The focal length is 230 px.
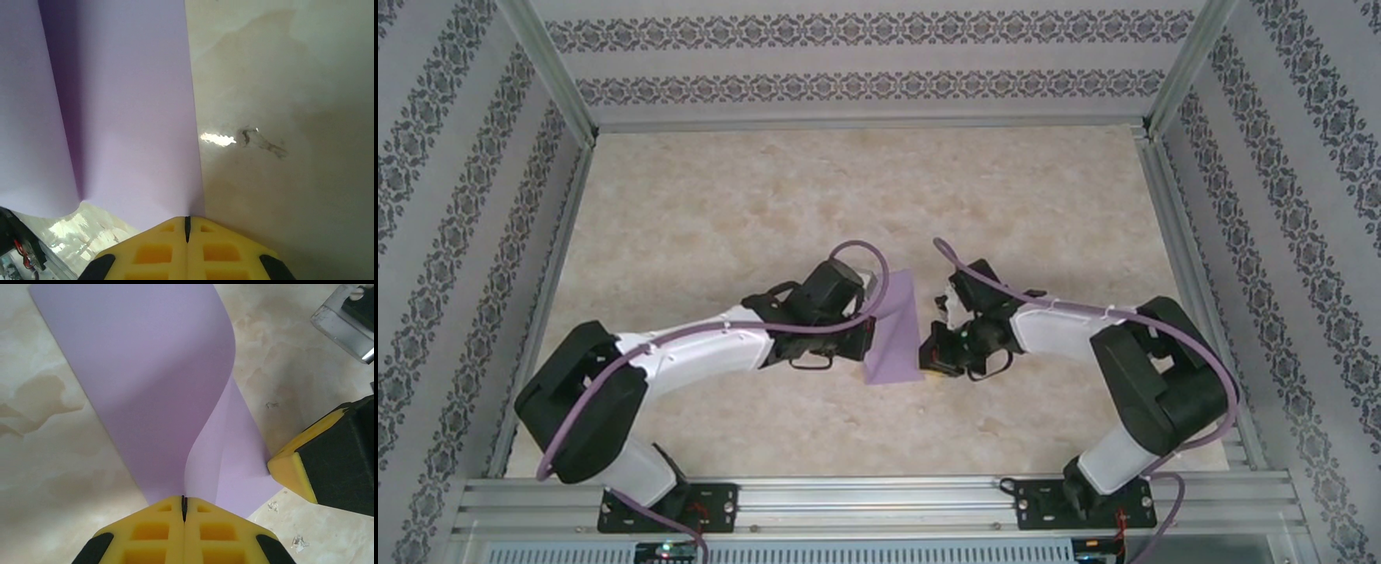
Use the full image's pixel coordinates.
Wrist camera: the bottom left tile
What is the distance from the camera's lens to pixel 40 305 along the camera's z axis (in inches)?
5.25

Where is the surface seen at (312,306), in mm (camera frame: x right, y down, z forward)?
(116, -108, 204)

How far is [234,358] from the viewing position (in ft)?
0.57

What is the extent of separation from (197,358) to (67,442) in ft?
0.33

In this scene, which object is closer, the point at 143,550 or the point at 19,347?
the point at 143,550

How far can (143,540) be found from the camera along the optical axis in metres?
0.06

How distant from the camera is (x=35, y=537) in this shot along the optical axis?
4.97 inches

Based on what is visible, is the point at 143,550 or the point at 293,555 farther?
the point at 293,555

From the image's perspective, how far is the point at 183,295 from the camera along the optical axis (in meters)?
0.16

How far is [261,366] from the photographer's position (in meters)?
0.18

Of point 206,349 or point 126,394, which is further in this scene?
point 206,349

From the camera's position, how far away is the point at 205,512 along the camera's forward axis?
7.7 cm

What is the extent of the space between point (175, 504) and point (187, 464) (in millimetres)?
74

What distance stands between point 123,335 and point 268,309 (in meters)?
0.12

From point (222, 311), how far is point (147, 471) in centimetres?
13.0

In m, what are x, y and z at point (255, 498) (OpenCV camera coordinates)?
(0.054, 0.055, 0.173)

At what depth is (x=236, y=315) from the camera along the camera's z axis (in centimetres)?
17.7
